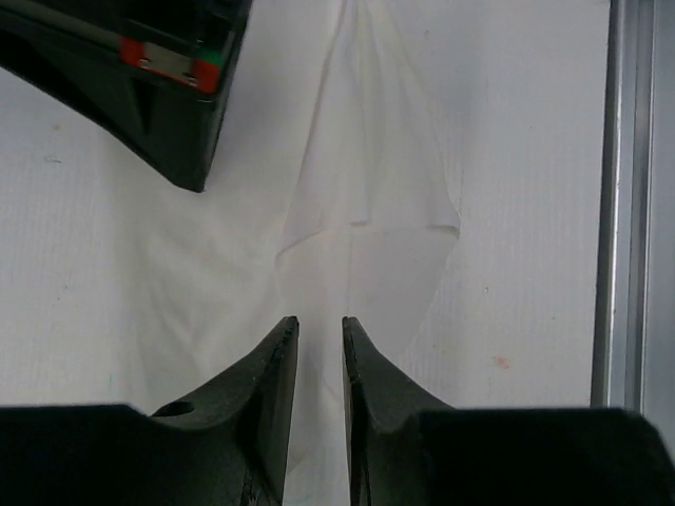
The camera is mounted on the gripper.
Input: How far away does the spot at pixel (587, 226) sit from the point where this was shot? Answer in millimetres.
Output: 209
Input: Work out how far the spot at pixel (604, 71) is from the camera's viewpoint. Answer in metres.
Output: 0.214
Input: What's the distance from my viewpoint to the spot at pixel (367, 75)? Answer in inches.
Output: 7.9
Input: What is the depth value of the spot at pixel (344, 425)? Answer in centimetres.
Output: 18.9
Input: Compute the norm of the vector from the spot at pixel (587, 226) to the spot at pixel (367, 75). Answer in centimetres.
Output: 13.5
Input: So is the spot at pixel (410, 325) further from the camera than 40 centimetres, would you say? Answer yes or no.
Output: no
